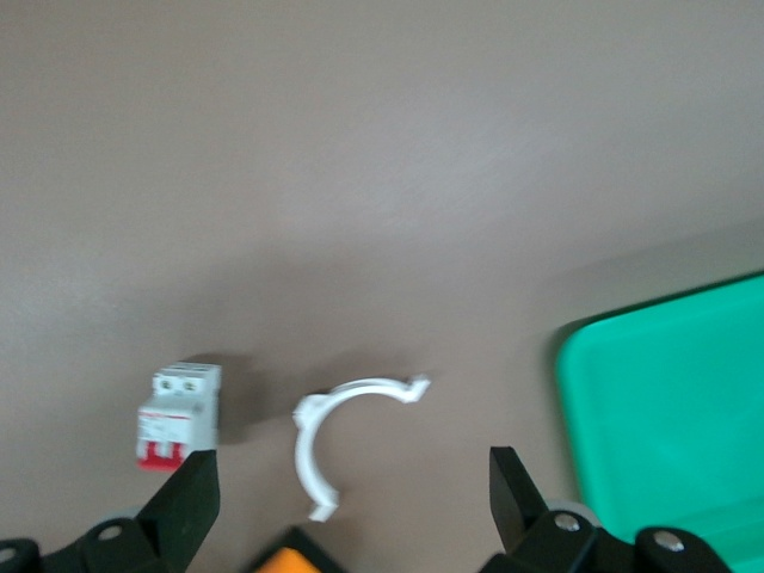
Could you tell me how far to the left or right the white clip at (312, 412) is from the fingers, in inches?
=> 1.9 in left.
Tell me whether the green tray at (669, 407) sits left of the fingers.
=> No.
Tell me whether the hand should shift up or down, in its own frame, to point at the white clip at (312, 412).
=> Down.
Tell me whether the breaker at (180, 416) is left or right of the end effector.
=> Left.
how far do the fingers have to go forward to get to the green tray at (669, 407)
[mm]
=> 235 mm.
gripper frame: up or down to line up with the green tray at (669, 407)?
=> Down.
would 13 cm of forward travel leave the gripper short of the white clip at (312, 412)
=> Yes.
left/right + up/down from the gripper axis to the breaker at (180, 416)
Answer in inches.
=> 5.4 in left, 2.1 in down.
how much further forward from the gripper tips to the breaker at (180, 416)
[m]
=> 0.171 m.
